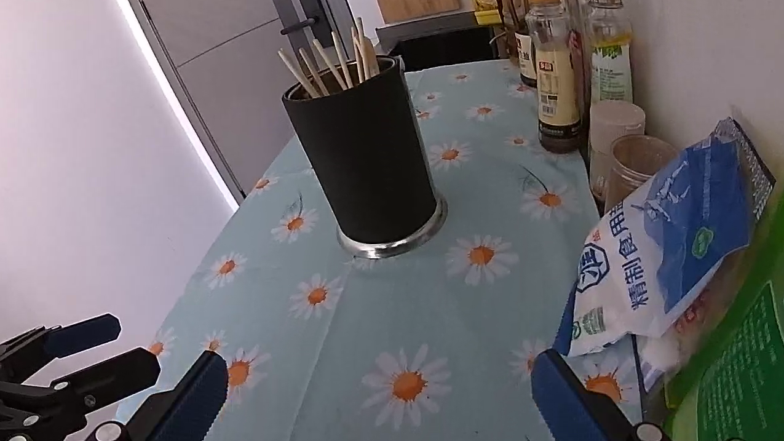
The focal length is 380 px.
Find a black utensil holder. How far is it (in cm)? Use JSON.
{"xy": [358, 135], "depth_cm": 28.8}
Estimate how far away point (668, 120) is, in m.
0.24
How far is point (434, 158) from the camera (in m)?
0.47
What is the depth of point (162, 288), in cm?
149.9
